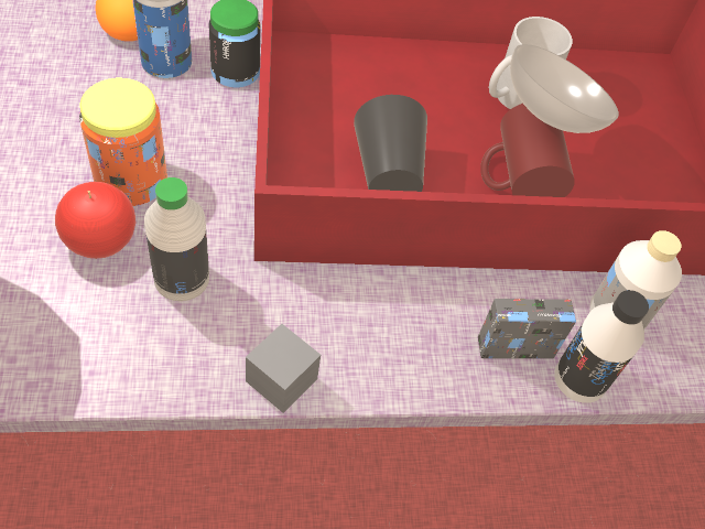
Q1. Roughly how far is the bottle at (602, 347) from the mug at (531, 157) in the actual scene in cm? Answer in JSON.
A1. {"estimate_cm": 26.6}

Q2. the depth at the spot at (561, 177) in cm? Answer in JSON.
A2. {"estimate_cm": 98.2}

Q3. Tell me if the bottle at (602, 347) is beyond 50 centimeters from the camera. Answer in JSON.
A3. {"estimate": true}

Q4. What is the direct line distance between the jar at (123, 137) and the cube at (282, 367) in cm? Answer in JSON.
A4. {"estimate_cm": 29.8}

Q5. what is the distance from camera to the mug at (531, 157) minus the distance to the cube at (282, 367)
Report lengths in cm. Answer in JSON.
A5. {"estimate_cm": 15.4}

